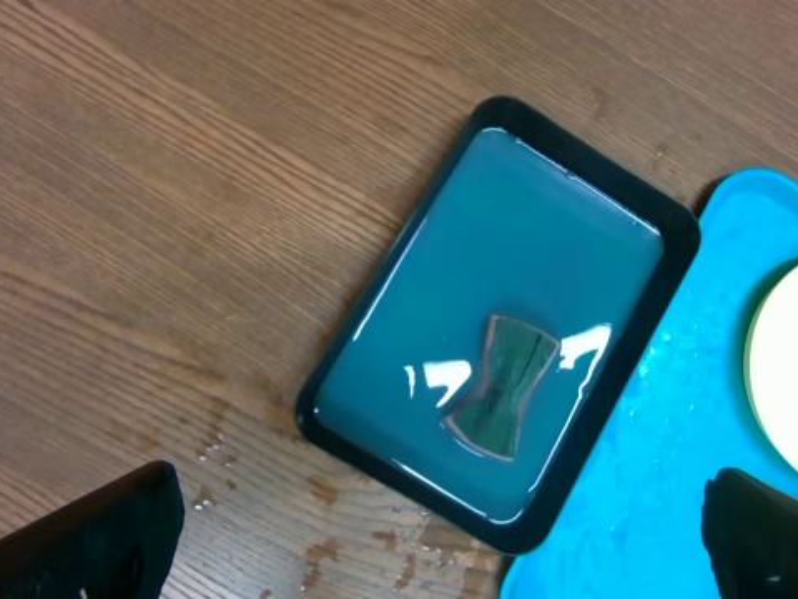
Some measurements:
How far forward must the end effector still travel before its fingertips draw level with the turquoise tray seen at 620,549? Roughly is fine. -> 20 cm from the fingertips.
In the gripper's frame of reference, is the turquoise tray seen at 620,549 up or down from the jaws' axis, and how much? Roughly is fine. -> You'd move 26 cm down.
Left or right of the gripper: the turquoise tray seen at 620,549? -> It's right for the turquoise tray seen at 620,549.
